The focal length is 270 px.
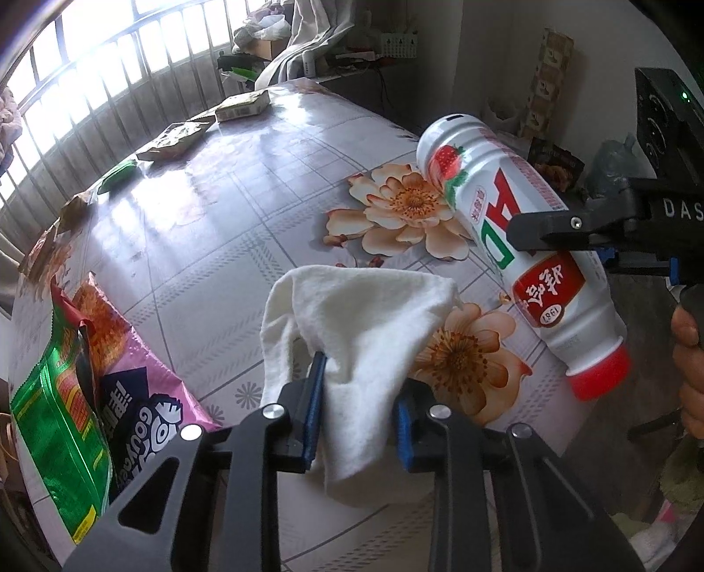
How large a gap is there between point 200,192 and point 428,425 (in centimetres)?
26.4

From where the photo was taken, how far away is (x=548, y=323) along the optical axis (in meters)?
0.10

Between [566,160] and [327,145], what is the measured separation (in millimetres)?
1237

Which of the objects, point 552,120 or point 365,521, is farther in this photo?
point 552,120

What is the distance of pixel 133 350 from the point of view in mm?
127

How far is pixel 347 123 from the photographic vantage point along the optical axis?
0.912 ft

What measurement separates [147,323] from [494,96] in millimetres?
1777

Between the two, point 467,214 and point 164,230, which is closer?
point 467,214

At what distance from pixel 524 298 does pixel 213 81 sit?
2.17m

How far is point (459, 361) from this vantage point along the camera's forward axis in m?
0.13

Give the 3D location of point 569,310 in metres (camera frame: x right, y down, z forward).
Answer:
(0.097, 0.010, 0.093)

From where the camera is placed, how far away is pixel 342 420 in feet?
0.28

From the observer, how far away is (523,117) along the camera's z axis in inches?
40.66

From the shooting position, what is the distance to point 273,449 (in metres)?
0.06

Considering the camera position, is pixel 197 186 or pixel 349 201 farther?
pixel 197 186

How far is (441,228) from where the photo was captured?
0.18 metres

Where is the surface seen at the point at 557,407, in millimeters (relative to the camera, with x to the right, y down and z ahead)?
(118, 68, 111)

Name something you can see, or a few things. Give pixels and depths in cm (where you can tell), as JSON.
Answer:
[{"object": "white drink bottle", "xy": [549, 292], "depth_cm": 9.8}, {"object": "green snack bag", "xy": [55, 445]}, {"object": "bunched white cloth", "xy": [360, 326], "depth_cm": 10.5}, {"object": "pink snack bag", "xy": [144, 396], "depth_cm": 11.4}, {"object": "flowered worktop", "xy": [219, 211], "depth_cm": 20.5}]
